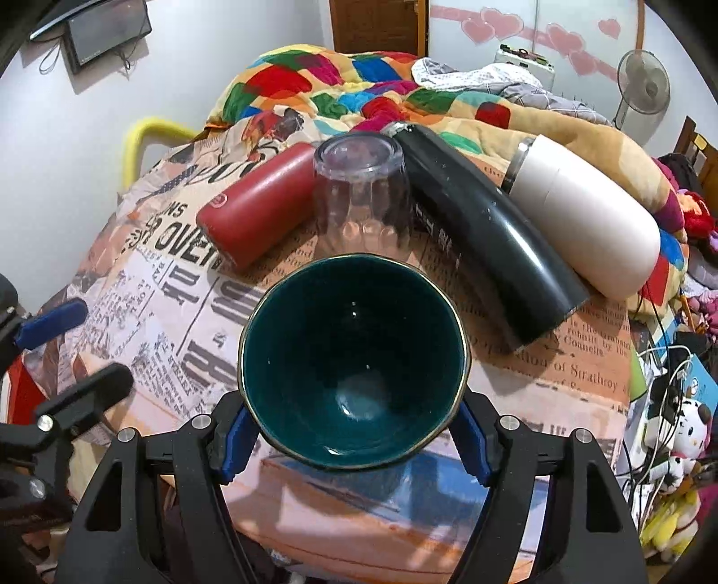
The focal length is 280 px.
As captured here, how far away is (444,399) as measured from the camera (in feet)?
0.266

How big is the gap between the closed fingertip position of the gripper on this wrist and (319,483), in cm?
7.5

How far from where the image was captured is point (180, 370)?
0.179 meters

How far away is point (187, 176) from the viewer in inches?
20.09

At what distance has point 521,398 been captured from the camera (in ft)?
0.473

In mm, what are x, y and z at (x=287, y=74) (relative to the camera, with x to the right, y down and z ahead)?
(-161, -578, 536)

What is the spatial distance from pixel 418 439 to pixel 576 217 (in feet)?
0.591

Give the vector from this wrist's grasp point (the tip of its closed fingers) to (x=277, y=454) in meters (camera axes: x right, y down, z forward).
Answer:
(-0.046, 0.060, 0.017)

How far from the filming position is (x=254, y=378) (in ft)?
0.283

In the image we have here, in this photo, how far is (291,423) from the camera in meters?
0.091

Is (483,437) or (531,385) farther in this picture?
(531,385)

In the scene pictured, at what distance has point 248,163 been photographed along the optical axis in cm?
31.0

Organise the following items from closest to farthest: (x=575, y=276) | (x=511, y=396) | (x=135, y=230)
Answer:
(x=575, y=276) → (x=511, y=396) → (x=135, y=230)

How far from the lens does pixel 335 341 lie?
12.4cm

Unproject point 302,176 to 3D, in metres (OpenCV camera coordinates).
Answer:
(-0.035, -0.090, 0.190)

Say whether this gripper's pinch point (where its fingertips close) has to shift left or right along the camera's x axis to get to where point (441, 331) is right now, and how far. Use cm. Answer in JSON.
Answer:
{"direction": "right", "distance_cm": 3.0}

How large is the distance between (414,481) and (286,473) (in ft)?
0.247

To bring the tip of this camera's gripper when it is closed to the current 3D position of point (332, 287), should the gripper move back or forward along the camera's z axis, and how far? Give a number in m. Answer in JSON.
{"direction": "back", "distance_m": 0.023}

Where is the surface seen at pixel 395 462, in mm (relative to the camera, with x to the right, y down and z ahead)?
(13, 46, 67)

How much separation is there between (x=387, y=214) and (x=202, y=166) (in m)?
0.570

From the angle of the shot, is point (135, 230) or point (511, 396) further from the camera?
point (135, 230)

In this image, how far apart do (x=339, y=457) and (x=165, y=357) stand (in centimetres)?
18.1

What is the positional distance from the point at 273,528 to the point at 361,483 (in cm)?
6.5

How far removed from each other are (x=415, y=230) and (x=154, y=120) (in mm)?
1380

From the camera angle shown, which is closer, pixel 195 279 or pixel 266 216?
pixel 266 216

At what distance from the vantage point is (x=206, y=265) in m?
0.228

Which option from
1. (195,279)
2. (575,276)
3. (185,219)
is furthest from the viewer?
(185,219)
